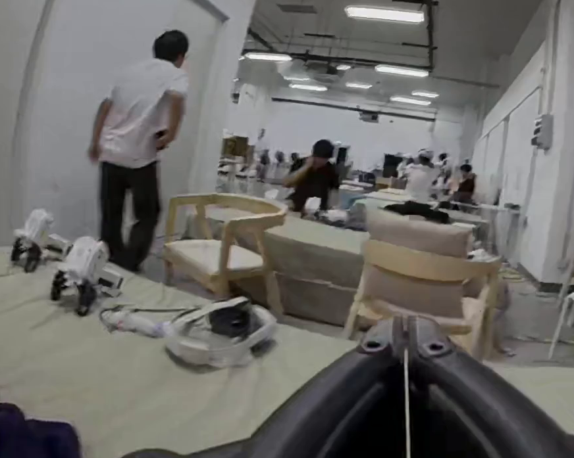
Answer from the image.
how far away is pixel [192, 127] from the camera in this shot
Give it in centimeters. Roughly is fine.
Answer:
It's 366cm away.
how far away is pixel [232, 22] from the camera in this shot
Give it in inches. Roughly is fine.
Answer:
Looks like 142in.
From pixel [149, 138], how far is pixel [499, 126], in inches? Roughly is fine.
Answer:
254in
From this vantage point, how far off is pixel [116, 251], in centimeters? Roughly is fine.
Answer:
I'd estimate 228cm.
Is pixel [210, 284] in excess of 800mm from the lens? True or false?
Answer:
True
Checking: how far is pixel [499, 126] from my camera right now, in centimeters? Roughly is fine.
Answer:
About 611cm from the camera.
